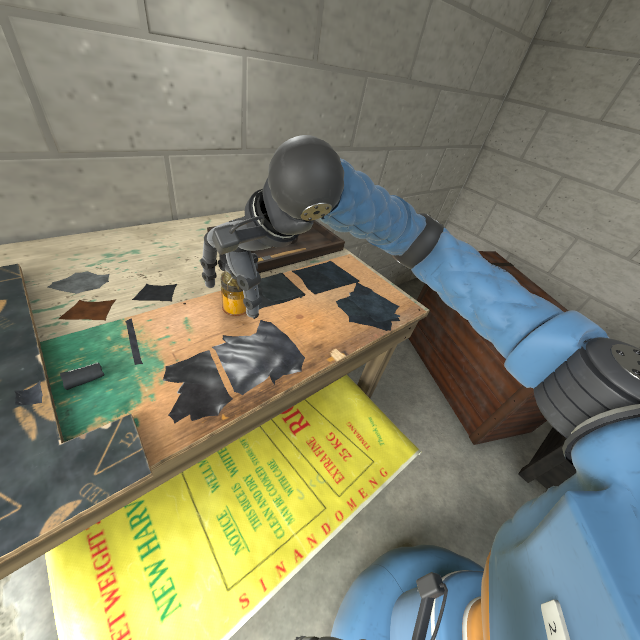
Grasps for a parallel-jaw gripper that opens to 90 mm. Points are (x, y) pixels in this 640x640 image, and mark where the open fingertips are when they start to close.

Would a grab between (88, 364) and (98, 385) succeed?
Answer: Yes

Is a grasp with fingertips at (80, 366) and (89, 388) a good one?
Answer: Yes

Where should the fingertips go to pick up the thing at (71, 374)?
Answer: [[73, 367], [81, 393]]

